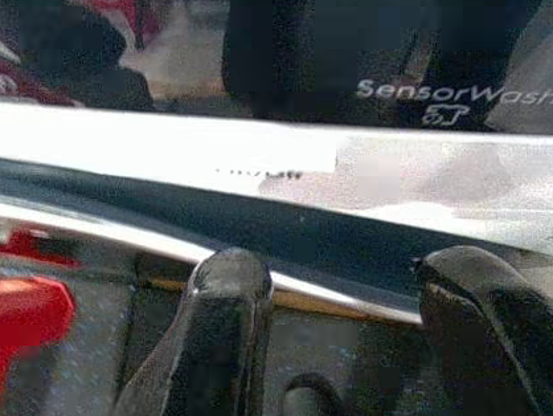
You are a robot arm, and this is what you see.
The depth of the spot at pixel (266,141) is 4.0 inches.
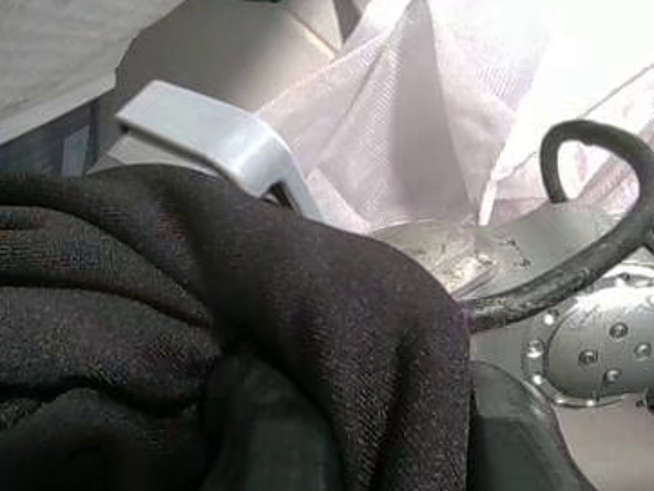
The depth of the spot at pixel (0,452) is 3.4 inches.
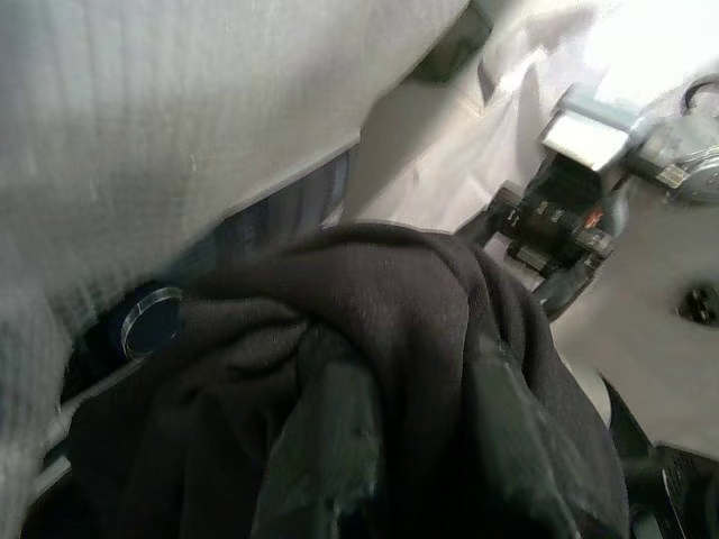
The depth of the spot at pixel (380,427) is 2.5 inches.
